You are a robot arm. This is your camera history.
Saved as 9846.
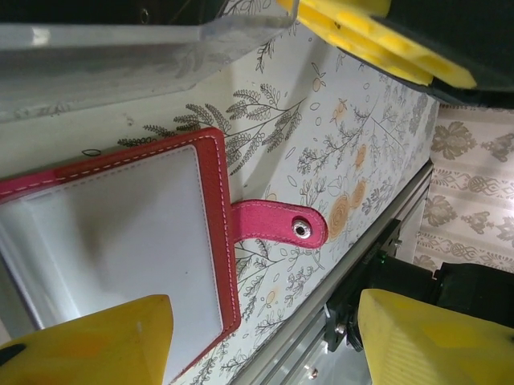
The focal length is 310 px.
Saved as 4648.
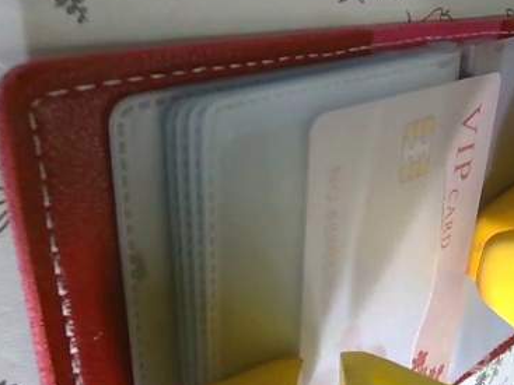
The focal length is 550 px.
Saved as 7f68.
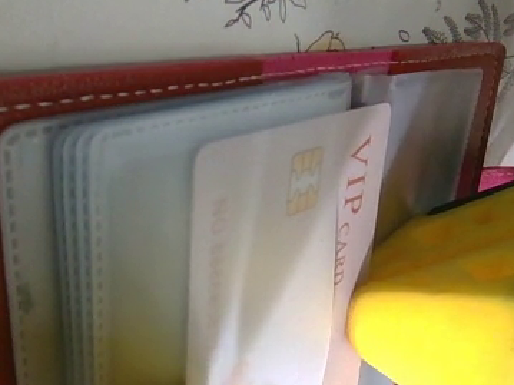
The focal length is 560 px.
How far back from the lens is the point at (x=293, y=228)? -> Relative to the camera, the point at (x=293, y=228) sits at a depth of 4 in.
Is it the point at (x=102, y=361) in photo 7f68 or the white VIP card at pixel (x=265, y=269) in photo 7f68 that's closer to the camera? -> Between the point at (x=102, y=361) in photo 7f68 and the white VIP card at pixel (x=265, y=269) in photo 7f68, the one closer to the camera is the point at (x=102, y=361) in photo 7f68.
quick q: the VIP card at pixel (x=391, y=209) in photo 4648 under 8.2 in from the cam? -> Yep
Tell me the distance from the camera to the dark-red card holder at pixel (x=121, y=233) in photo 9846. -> Measured from the camera, the dark-red card holder at pixel (x=121, y=233) in photo 9846 is 4 in away.
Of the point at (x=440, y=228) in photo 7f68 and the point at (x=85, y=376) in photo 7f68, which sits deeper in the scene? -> Of the point at (x=440, y=228) in photo 7f68 and the point at (x=85, y=376) in photo 7f68, the one sitting further away is the point at (x=440, y=228) in photo 7f68.
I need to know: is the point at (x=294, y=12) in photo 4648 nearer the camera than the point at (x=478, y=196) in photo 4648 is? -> Yep
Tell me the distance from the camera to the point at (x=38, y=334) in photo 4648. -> The camera's distance to the point at (x=38, y=334) in photo 4648 comes out to 3 in.
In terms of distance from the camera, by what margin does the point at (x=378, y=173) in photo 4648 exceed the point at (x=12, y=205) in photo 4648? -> Depth-wise, the point at (x=378, y=173) in photo 4648 exceeds the point at (x=12, y=205) in photo 4648 by 1 in.
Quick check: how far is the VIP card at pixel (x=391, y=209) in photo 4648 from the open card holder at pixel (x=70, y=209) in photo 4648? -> From the VIP card at pixel (x=391, y=209) in photo 4648 to the open card holder at pixel (x=70, y=209) in photo 4648 it is 2 in.
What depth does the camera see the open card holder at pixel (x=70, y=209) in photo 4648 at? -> From the look of it, the open card holder at pixel (x=70, y=209) in photo 4648 is 3 in from the camera.
